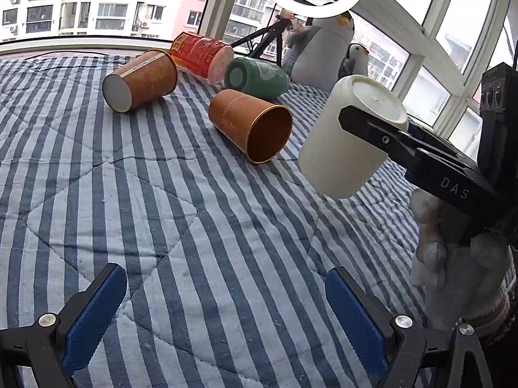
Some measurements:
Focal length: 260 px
Q: If a cursor that belongs on the orange cup at x=251, y=121 sat on the white cup at x=337, y=162 instead, which way would it be off, left or right?
A: right
Q: Scanning the photo from its left edge to its right, does the centre come after or before the white cup at x=337, y=162?
A: before
